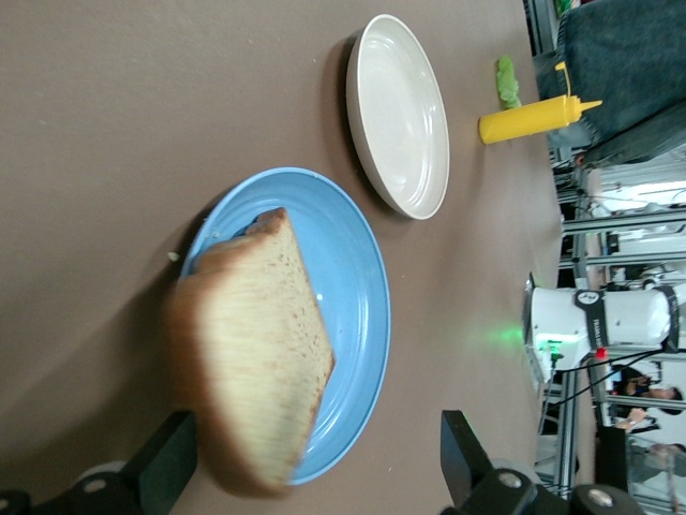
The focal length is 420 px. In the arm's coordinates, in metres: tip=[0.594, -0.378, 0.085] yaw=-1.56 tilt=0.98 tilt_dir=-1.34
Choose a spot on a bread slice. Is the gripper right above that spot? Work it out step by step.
Bread slice: at (251, 353)
Spot straight below the gripper: (239, 404)
Error right in the picture ≈ 0.011 m
Error up in the picture ≈ 0.022 m
Picture right, in the arm's axes = (cos(yaw), sin(yaw)) = (cos(-1.56), sin(-1.56)) = (0.011, -1.000)
Picture up, in the arm's axes = (-sin(yaw), cos(yaw)) = (1.000, 0.011)
Move = error right * picture right + error up * picture up = 0.011 * (0.011, -1.000) + 0.022 * (1.000, 0.011) = (0.022, -0.011) m
Target = tip + move = (0.594, -0.378) + (0.022, -0.011) = (0.616, -0.389) m
Length of the move = sqrt(0.022^2 + (-0.011)^2) = 0.025 m
Lined up (within 0.02 m)? 0.025 >= 0.02, so no
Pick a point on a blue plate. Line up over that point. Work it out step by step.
Blue plate: at (344, 263)
Spot straight below the gripper: (239, 404)
Error right in the picture ≈ 0.145 m
Error up in the picture ≈ 0.077 m
Picture right, in the arm's axes = (cos(yaw), sin(yaw)) = (cos(-1.56), sin(-1.56)) = (0.011, -1.000)
Picture up, in the arm's axes = (-sin(yaw), cos(yaw)) = (1.000, 0.011)
Move = error right * picture right + error up * picture up = 0.145 * (0.011, -1.000) + 0.077 * (1.000, 0.011) = (0.079, -0.144) m
Target = tip + move = (0.594, -0.378) + (0.079, -0.144) = (0.673, -0.522) m
Length of the move = sqrt(0.079^2 + (-0.144)^2) = 0.164 m
Lined up before the move (within 0.02 m)? 0.164 >= 0.02, so no
